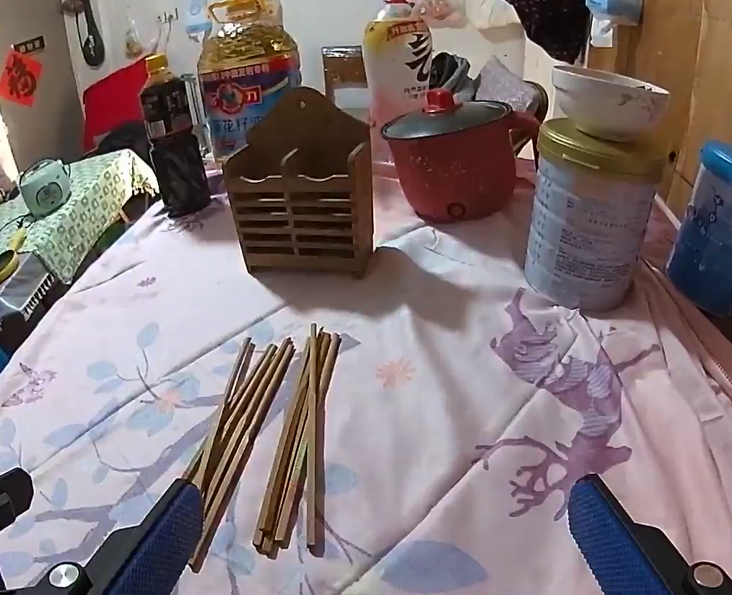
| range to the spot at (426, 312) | 429 millimetres |
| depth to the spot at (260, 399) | 351 millimetres |
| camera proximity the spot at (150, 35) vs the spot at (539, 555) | The spot at (539, 555) |
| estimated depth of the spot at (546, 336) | 390 millimetres |
